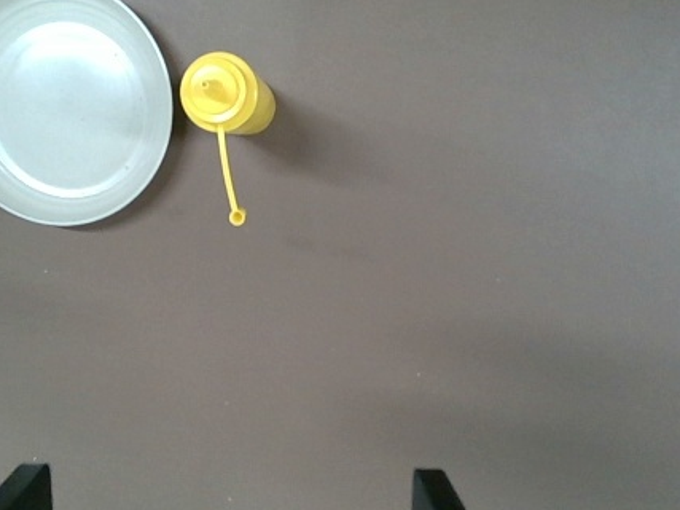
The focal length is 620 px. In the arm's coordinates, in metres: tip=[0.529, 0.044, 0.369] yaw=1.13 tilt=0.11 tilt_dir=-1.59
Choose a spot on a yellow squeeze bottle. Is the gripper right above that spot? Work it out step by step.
Yellow squeeze bottle: at (226, 99)
Going straight down, the gripper lands at: (304, 258)
Gap right in the image ≈ -0.038 m
Gap up in the image ≈ 0.119 m
Image right, in the arm's axes = (cos(yaw), sin(yaw)) = (cos(1.13), sin(1.13)) = (0.427, 0.904)
Image up, in the arm's axes = (-sin(yaw), cos(yaw)) = (-0.904, 0.427)
Move = gap right * image right + gap up * image up = -0.038 * (0.427, 0.904) + 0.119 * (-0.904, 0.427) = (-0.124, 0.016) m
Goal = tip + move = (0.529, 0.044) + (-0.124, 0.016) = (0.405, 0.060) m
Length of the move = sqrt((-0.124)^2 + 0.016^2) = 0.125 m
Lined up (within 0.02 m)? 0.125 >= 0.02, so no
